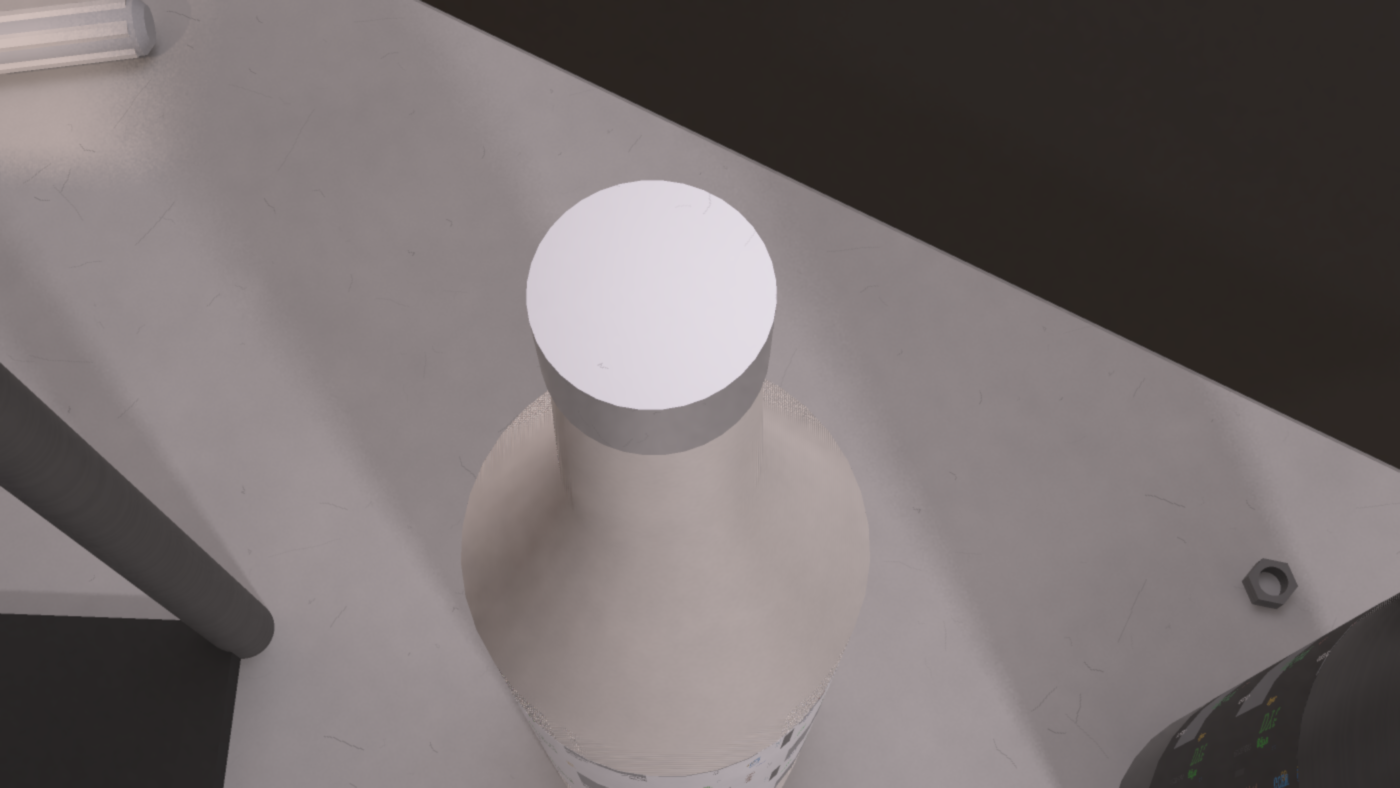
[INFO] the nut located at column 1279, row 573 ↔ the surface at column 29, row 686 distance: 36.8 cm.
[INFO] point-to-point distance the surface at column 515, row 430–the bottle located at column 663, row 509: 7.6 cm.
[INFO] the surface at column 85, row 782 depth estimate: 45.9 cm.
